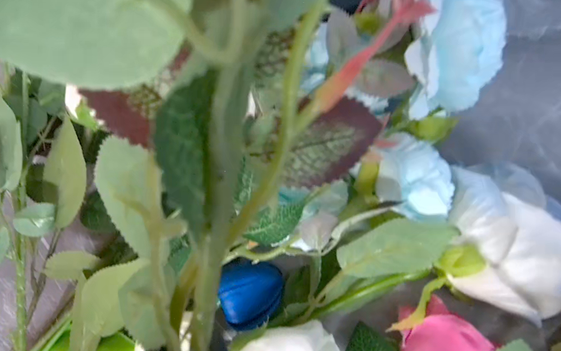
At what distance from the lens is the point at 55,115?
0.222 m

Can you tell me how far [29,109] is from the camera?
22.1 centimetres

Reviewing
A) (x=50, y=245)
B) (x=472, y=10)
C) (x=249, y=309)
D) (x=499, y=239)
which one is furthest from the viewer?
(x=50, y=245)

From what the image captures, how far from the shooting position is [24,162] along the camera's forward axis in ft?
0.670

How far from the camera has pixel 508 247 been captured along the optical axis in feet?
0.657

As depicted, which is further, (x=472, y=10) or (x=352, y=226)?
(x=352, y=226)

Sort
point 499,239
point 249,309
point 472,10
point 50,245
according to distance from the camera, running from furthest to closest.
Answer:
point 50,245 → point 249,309 → point 499,239 → point 472,10

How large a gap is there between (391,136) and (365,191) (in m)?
0.029

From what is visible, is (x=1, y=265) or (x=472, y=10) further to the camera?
(x=1, y=265)

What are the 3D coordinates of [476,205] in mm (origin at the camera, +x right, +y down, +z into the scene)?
(86, 11, 202)

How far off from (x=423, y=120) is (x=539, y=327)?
0.113 meters

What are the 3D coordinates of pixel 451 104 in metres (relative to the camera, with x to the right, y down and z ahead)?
(0.075, -0.032, 0.197)

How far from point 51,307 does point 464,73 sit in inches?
12.01

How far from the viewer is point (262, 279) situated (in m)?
0.236

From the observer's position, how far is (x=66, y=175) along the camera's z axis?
0.215m

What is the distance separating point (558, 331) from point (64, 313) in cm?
29.7

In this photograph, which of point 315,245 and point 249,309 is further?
point 249,309

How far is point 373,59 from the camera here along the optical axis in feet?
0.657

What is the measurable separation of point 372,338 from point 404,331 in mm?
16

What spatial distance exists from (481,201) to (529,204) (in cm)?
1.8

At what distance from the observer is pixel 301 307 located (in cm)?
22.2

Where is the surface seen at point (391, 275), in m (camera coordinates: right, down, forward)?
(0.055, 0.048, 0.227)

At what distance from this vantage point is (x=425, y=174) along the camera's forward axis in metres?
0.200
